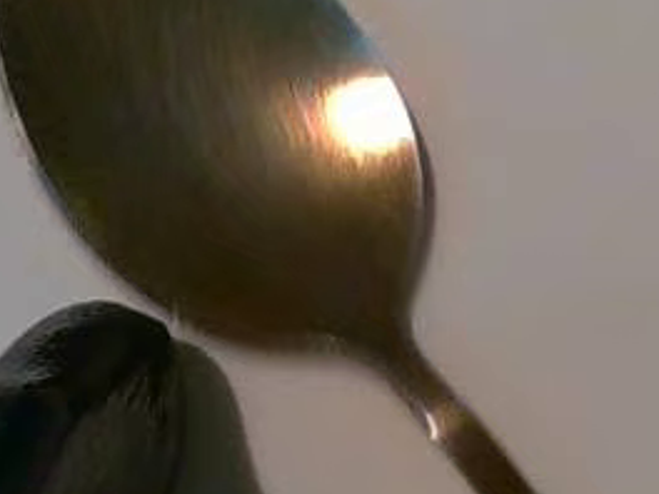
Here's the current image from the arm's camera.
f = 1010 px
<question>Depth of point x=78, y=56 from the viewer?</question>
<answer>11.7 centimetres.</answer>
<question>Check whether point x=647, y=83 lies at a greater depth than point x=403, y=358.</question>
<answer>Yes.</answer>
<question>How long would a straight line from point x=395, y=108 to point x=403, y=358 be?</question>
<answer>3.0 centimetres.</answer>
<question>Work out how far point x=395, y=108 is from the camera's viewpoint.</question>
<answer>12.0 centimetres.</answer>
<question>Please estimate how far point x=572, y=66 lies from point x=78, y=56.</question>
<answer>6.1 centimetres.</answer>
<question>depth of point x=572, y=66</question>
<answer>13.0 centimetres.</answer>
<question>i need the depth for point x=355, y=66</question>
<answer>12.0 centimetres.</answer>
